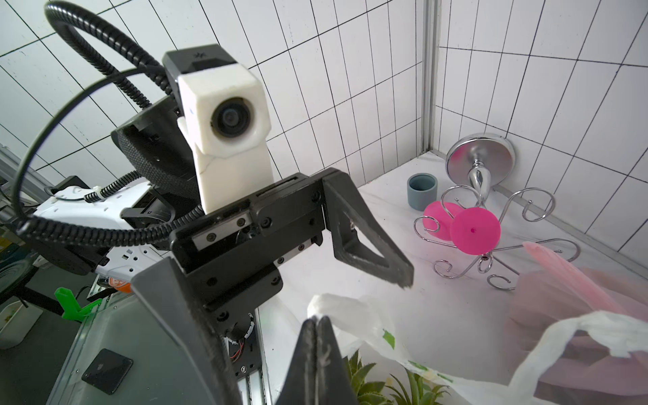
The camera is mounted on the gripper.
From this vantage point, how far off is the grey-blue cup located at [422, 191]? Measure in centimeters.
60 cm.

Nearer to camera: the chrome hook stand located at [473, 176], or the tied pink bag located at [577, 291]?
The tied pink bag.

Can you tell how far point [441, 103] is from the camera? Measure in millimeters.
720 mm.

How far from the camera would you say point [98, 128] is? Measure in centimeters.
49 cm.

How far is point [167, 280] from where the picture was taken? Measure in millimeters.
107 mm.

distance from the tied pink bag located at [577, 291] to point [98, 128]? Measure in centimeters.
85 cm.

